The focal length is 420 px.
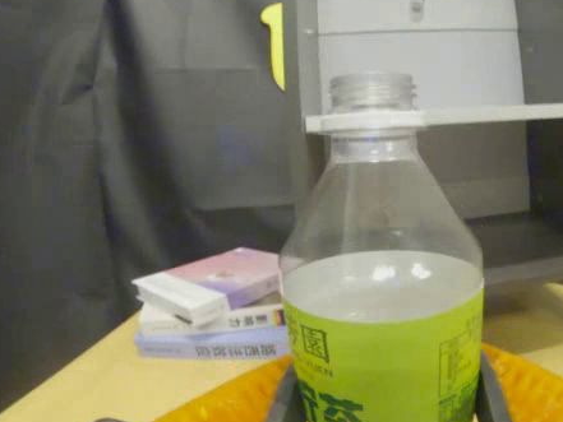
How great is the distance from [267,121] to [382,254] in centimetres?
90.5

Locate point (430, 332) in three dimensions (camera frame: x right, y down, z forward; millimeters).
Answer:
(33, 34, 88)

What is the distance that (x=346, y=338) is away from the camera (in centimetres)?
9.3

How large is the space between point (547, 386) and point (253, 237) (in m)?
0.90

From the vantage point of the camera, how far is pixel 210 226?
98.9 centimetres

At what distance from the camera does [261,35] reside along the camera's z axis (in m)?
0.97

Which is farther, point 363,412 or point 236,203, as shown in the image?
point 236,203

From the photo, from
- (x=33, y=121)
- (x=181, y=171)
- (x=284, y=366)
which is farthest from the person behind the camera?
(x=181, y=171)

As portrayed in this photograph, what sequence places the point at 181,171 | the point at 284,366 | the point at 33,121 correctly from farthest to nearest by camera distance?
the point at 181,171
the point at 33,121
the point at 284,366

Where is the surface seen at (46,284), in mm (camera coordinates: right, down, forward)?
(-524, 204, 785)

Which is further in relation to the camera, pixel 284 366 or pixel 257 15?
pixel 257 15

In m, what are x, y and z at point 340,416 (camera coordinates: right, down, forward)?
(0.012, 0.068, 0.104)

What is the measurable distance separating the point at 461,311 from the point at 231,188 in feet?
2.97

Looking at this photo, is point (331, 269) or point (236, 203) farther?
point (236, 203)

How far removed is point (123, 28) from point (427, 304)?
1180 millimetres

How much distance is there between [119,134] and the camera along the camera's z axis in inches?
38.88

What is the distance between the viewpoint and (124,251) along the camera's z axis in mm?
1024

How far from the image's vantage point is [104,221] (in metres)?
0.98

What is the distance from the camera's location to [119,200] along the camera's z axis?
39.52 inches

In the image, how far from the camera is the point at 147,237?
104.1cm

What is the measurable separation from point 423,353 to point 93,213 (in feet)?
3.29

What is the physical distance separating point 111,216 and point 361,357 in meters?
1.02

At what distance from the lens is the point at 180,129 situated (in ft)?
3.22
